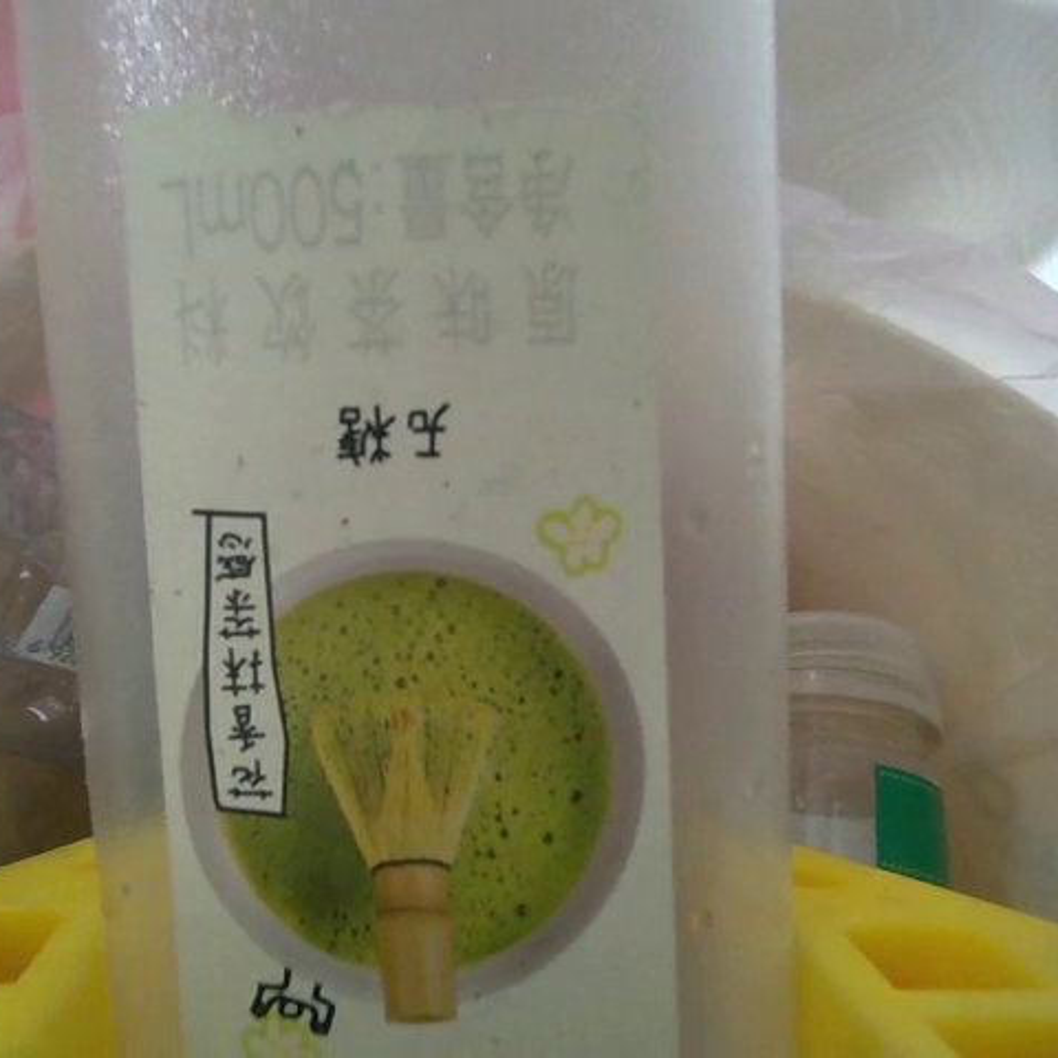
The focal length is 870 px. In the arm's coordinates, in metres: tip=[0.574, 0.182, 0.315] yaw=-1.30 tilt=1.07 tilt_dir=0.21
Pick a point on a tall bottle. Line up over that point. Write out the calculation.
Tall bottle: at (408, 281)
Where the gripper would land: (465, 871)
Gap right in the picture ≈ -0.010 m
Gap up in the picture ≈ 0.019 m
Picture right, in the arm's axes = (cos(yaw), sin(yaw)) = (cos(-1.30), sin(-1.30)) = (0.267, -0.964)
Picture up, in the arm's axes = (-sin(yaw), cos(yaw)) = (0.964, 0.267)
Move = gap right × picture right + gap up × picture up = -0.010 × (0.267, -0.964) + 0.019 × (0.964, 0.267) = (0.016, 0.015) m
Target = tip + move = (0.574, 0.182) + (0.016, 0.015) = (0.590, 0.197) m
Distance to move = √(0.016² + 0.015²) = 0.022 m
Lined up to begin with (within 0.02 m)? 0.022 ≥ 0.02, so no
